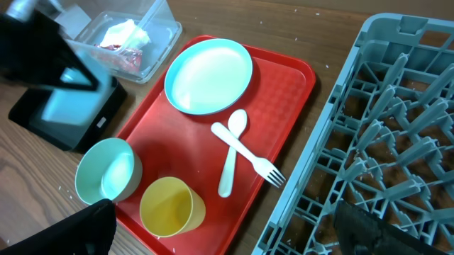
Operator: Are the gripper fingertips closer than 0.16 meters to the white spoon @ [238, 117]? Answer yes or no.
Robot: No.
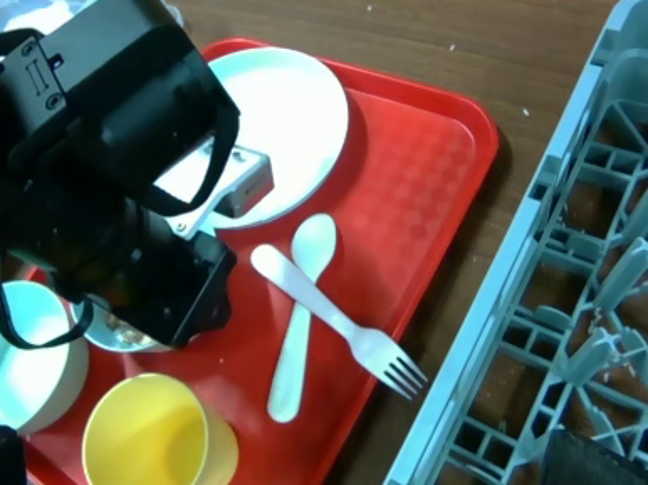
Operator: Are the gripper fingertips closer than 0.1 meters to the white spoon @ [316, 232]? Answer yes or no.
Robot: No.
